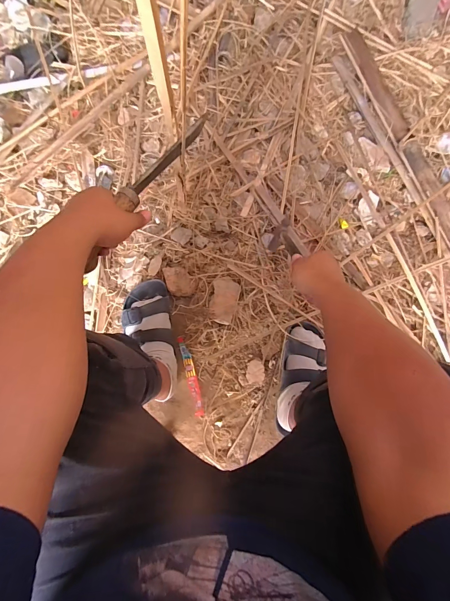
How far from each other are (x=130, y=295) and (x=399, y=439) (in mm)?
583

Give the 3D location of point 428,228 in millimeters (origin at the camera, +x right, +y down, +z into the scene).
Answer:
(509, -180, 747)

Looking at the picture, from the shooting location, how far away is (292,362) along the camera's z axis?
2.227 ft

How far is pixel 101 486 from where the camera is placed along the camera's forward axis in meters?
0.299

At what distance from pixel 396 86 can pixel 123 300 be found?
854 millimetres

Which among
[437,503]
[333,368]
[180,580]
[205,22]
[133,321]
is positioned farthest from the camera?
[205,22]

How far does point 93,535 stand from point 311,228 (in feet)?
2.230

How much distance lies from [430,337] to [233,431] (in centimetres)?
53.7

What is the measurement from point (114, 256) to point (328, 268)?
0.498 m

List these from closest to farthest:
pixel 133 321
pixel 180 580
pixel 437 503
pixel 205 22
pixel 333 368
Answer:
pixel 437 503
pixel 180 580
pixel 333 368
pixel 133 321
pixel 205 22

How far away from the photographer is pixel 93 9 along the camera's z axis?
0.718 meters

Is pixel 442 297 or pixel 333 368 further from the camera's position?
pixel 442 297

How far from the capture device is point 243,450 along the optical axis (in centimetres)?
69.8

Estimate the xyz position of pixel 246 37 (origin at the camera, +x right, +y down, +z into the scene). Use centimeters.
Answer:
(5.2, -64.1, 72.9)

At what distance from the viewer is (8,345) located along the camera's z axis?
0.210 metres

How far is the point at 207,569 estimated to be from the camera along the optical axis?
25.4 cm

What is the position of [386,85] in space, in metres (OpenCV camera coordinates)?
(0.392, -0.520, 0.723)

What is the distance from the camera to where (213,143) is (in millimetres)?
717

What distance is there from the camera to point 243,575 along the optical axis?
0.830 ft

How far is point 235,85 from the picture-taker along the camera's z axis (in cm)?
72.7

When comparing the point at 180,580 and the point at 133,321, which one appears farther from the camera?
the point at 133,321

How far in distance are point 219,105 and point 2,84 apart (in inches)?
19.56
